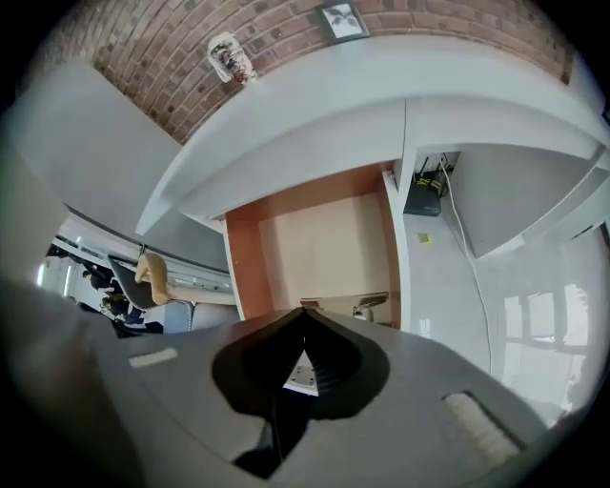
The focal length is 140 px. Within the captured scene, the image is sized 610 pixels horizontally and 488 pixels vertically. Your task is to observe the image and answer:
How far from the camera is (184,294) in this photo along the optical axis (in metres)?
0.21

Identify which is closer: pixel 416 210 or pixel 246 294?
pixel 246 294

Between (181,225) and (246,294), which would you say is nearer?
(246,294)

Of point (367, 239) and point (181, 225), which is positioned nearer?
point (367, 239)

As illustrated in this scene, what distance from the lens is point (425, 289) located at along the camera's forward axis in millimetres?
480

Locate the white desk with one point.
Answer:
(314, 104)

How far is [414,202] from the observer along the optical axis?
566 millimetres

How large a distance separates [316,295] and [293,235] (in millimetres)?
135

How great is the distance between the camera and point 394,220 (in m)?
0.15

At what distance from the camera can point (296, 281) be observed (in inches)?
11.87

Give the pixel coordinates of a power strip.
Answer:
[302, 378]

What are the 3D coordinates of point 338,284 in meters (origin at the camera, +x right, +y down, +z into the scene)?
(0.065, 0.087, 0.267)

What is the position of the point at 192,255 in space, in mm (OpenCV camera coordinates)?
(-469, 68, 504)

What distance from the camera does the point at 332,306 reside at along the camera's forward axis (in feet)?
0.90

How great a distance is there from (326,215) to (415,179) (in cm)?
63.4

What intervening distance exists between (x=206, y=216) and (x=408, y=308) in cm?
33.0

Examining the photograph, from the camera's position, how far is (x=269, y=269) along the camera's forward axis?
327 millimetres

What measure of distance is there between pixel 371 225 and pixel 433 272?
0.52m

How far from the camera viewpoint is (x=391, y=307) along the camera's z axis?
22.8cm

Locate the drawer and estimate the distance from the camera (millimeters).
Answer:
(324,238), 273 millimeters
